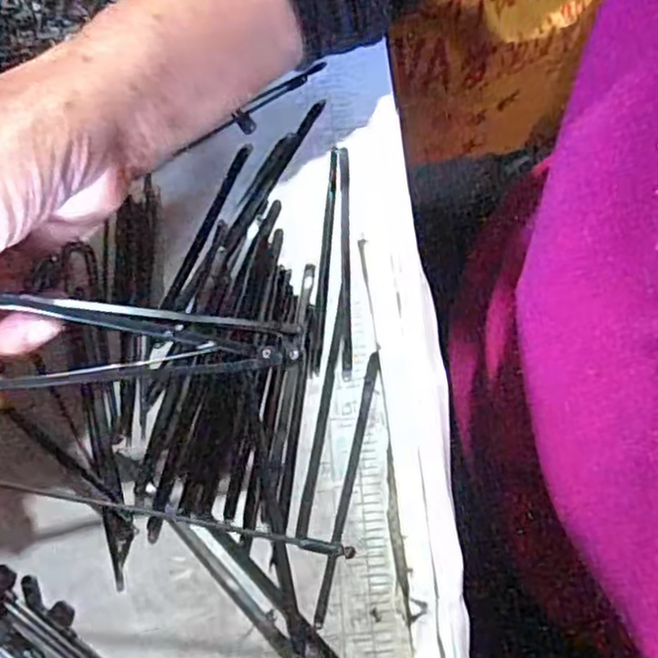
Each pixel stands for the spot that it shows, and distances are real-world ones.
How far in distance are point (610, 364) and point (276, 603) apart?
0.149 meters

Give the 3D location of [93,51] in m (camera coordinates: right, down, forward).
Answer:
(-0.073, -0.086, 0.215)

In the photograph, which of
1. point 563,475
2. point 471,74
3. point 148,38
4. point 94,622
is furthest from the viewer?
point 471,74

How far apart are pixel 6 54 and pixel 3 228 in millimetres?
149

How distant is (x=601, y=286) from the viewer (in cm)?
26.2

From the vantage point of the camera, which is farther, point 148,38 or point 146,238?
point 146,238

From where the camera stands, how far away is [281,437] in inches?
10.44

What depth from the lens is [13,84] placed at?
20.3cm

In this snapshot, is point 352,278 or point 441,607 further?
point 352,278

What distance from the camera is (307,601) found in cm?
24.8

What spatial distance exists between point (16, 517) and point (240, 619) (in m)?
0.089

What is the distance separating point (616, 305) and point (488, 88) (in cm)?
47.5

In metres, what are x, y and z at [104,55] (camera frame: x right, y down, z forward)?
(-0.069, -0.084, 0.215)

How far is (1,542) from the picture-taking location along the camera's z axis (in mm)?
250

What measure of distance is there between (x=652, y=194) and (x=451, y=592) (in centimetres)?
15.5

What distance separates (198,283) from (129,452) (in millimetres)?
71

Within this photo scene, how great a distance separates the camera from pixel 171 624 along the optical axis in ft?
0.800

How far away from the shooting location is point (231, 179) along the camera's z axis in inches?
11.70

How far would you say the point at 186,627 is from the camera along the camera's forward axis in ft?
0.799

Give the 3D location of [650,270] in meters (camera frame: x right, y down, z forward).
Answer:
(0.112, -0.020, 0.243)

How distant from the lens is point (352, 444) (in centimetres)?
26.5

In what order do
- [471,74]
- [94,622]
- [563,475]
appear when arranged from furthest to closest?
[471,74]
[563,475]
[94,622]

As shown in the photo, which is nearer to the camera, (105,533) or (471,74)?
(105,533)
